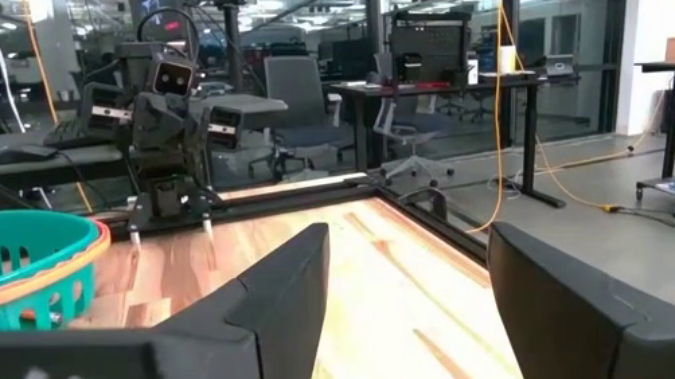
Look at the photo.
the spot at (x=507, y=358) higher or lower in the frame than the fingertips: lower
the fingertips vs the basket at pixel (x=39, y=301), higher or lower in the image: higher
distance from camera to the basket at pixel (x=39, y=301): 39.9 centimetres
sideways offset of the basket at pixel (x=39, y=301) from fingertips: 31.9 centimetres to the left
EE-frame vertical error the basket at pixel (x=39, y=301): 20.3 centimetres down
